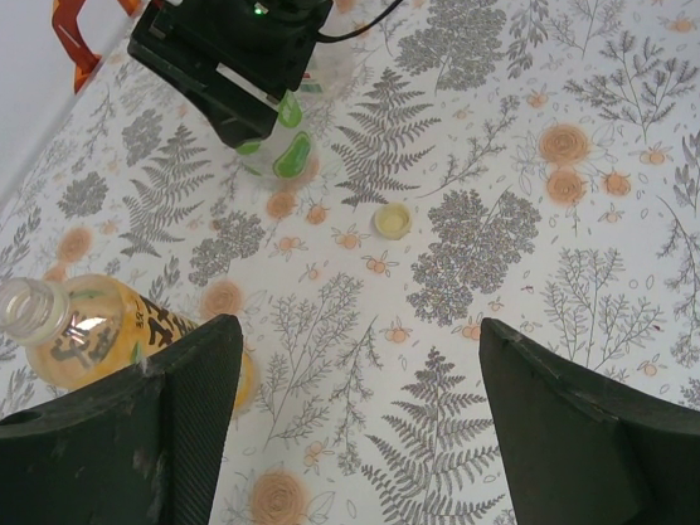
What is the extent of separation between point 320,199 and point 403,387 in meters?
0.187

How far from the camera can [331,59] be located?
20.01 inches

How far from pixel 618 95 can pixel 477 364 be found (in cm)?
26.4

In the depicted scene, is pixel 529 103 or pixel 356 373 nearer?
pixel 356 373

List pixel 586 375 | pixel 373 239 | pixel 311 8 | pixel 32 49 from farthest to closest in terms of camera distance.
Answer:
1. pixel 32 49
2. pixel 373 239
3. pixel 311 8
4. pixel 586 375

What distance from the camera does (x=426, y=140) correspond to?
17.78 inches

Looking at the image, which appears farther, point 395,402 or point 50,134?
point 50,134

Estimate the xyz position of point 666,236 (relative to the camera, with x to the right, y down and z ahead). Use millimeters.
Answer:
(237, -20, 364)

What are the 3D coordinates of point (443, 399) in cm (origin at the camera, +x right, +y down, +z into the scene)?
(6.9, 10.1, 36.1)

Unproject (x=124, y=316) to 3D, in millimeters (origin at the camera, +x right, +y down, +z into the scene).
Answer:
(-117, 28, 255)

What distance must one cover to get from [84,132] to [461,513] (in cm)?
56.2

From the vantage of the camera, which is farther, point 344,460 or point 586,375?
point 344,460

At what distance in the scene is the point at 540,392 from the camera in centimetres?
10.2

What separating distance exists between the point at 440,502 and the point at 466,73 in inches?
14.72

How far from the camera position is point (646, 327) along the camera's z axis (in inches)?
13.55

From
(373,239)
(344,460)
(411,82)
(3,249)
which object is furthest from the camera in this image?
(3,249)

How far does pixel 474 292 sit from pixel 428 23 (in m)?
0.296

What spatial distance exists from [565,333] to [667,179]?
15.0cm

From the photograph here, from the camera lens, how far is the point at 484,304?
1.248 ft

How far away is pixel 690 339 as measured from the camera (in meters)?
0.334

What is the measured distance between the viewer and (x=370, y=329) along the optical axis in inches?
15.60

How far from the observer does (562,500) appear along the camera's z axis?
92 mm

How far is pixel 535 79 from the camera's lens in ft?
1.464
